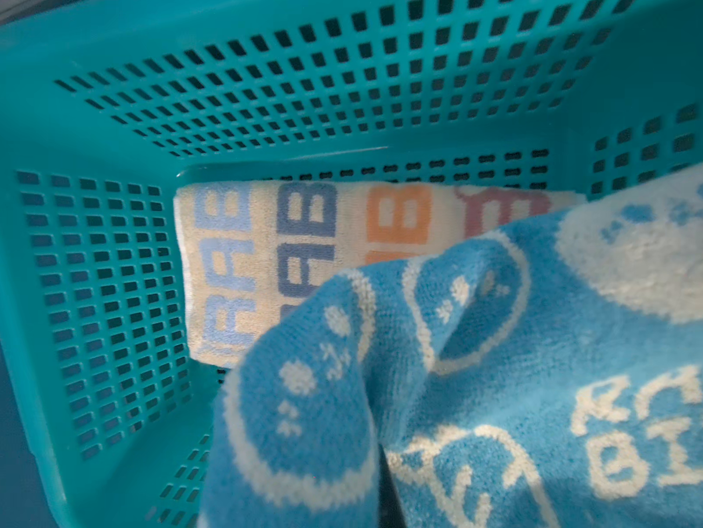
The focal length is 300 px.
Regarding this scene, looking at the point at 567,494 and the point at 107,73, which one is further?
the point at 107,73

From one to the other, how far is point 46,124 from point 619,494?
12.04 inches

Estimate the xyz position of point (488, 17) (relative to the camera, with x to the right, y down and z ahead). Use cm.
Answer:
(5.2, -8.6, 11.8)

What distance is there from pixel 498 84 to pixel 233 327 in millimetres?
224

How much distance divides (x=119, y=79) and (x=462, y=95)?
179 mm

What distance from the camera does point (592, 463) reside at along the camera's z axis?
3.67 inches

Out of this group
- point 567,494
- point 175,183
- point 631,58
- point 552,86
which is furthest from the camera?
point 175,183

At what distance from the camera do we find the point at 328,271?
0.202 m

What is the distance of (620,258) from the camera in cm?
7.2

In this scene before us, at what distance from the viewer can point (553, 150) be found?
0.184 metres

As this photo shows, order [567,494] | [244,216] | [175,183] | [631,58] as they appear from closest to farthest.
[567,494] < [631,58] < [244,216] < [175,183]

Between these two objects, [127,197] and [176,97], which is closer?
[176,97]

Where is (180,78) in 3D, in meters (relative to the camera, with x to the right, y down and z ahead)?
(-0.082, -0.083, 0.149)

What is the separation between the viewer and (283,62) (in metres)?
0.141

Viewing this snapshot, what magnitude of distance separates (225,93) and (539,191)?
0.183 metres

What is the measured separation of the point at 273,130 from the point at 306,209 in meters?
0.050

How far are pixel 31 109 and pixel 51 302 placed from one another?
98mm

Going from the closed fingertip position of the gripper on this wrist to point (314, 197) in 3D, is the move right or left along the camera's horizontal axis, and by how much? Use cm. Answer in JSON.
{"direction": "left", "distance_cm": 2.4}

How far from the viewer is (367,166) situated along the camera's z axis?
211 mm

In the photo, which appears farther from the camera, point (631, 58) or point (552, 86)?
point (552, 86)

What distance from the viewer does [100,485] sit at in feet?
0.628

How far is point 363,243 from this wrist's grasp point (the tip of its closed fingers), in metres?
0.126

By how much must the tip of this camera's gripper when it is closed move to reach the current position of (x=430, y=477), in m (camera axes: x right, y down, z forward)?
(0.030, 0.016, 0.014)

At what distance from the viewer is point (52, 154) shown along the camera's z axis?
177 mm

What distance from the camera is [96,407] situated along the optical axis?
193mm

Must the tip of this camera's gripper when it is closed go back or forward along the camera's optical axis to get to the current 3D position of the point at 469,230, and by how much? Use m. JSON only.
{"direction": "forward", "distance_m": 0.090}

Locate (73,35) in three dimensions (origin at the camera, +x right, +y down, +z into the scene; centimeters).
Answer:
(-11.5, -8.8, 12.9)
